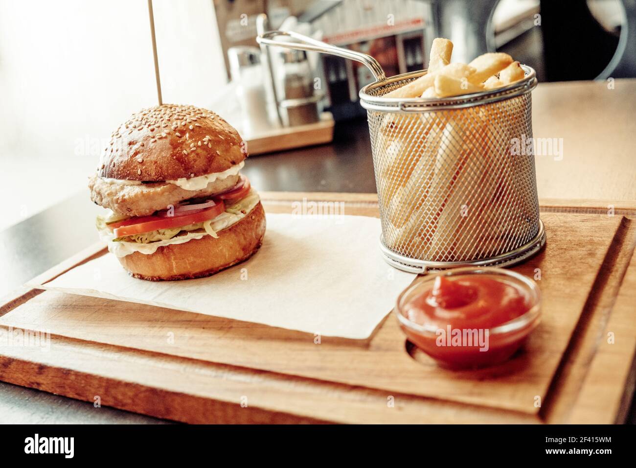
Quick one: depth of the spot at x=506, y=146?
53.7 cm from the camera.

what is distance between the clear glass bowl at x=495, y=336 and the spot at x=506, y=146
roughly 12.1 cm

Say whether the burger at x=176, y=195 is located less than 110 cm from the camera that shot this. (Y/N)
Y

